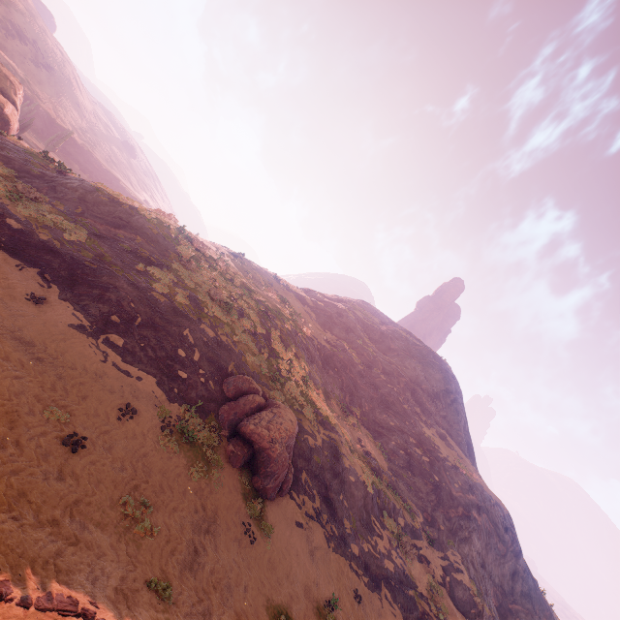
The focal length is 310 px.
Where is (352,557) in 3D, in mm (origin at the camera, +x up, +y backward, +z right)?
(-12282, -15383, 2091)

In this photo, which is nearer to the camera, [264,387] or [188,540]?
[188,540]

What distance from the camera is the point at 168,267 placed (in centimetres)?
1853

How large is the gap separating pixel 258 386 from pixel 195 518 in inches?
287

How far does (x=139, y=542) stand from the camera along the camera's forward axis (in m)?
7.53

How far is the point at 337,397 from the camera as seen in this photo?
29.0 m

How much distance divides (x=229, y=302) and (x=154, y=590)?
15.1 metres

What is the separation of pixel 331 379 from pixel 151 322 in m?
19.6

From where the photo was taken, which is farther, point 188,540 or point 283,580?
point 283,580

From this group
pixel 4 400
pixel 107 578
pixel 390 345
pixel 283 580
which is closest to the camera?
pixel 107 578

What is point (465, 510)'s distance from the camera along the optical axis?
89.0 ft

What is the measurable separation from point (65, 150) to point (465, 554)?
83349 millimetres

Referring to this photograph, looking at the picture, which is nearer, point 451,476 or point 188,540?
point 188,540

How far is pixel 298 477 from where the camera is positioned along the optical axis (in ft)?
51.8

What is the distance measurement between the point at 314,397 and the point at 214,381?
890 cm

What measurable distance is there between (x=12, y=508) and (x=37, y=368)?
4816 mm

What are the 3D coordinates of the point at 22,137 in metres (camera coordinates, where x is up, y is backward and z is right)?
(21.98, -39.41, -36.51)

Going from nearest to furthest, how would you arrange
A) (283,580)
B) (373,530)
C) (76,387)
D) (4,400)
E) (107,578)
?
(107,578), (4,400), (76,387), (283,580), (373,530)

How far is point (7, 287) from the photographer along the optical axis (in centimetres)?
1095

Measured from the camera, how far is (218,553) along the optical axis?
941 centimetres

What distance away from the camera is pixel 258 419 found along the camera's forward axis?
47.3ft

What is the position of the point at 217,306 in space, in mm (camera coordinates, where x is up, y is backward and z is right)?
(207, -18922, -5647)

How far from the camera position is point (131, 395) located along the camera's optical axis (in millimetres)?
11469
